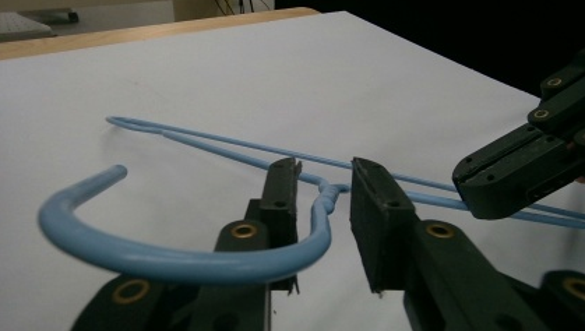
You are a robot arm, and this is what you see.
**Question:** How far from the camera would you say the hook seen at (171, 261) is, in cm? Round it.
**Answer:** 5 cm

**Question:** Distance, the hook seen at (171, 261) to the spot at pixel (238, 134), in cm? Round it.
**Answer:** 22 cm

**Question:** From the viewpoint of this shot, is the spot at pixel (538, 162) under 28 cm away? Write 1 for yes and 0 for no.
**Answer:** 1

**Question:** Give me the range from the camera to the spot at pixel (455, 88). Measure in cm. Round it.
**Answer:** 41 cm

